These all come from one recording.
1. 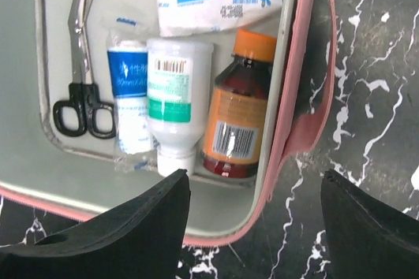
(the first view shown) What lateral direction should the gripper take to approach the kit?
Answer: right
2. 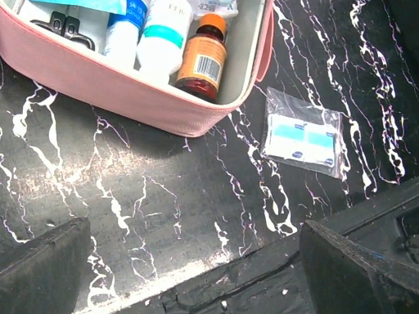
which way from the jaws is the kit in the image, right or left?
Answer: left
